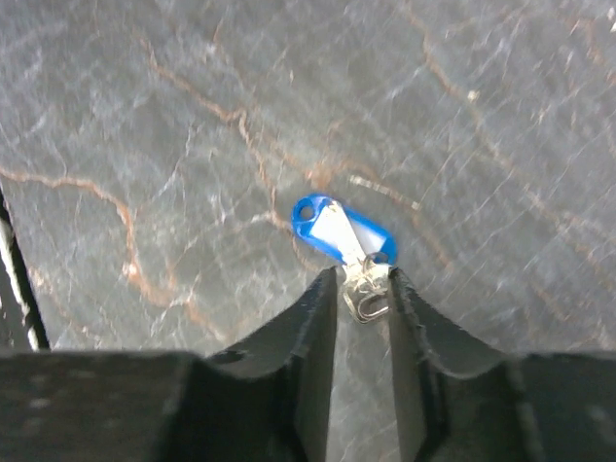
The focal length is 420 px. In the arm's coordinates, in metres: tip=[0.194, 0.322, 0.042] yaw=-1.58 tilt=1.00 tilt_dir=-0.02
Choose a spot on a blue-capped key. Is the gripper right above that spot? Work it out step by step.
Blue-capped key: at (318, 232)
Going straight down, the gripper lands at: (361, 277)
Offset right in the image ≈ -0.018 m
Offset up in the image ≈ 0.019 m
Image right, in the arm's axes = (cos(yaw), sin(yaw)) = (cos(-1.58), sin(-1.58)) = (-0.009, -1.000)
Image up, in the arm's axes = (-sin(yaw), cos(yaw)) = (1.000, -0.009)
Move = offset right · image right + offset up · image up = -0.018 · (-0.009, -1.000) + 0.019 · (1.000, -0.009) = (0.019, 0.018) m
Target = tip + move = (0.194, 0.322) + (0.019, 0.018) = (0.213, 0.340) m
Distance to move = √(0.019² + 0.018²) = 0.026 m
Lined up (within 0.02 m)? 0.026 ≥ 0.02, so no
